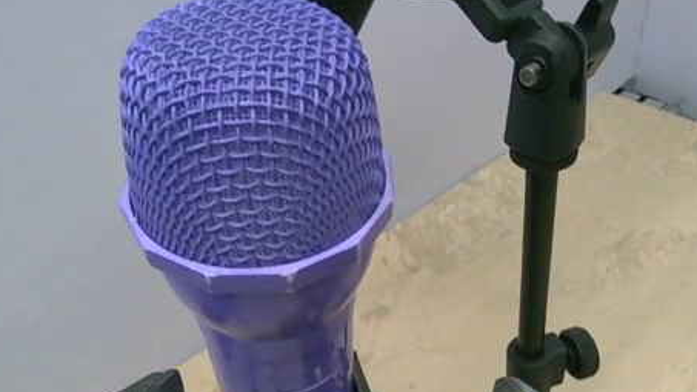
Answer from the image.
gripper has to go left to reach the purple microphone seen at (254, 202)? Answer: yes
